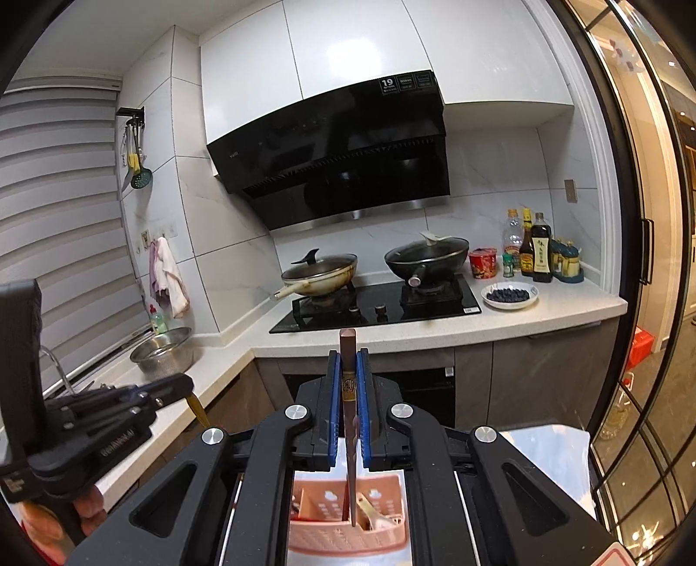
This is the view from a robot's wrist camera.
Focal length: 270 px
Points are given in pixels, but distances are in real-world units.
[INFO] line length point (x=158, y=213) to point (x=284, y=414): 112.3 cm
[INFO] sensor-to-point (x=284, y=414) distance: 7.7 cm
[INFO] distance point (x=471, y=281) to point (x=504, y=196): 45.2 cm
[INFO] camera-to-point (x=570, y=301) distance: 66.5 cm
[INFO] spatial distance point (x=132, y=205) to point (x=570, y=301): 176.7 cm
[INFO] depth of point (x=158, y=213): 84.3 cm
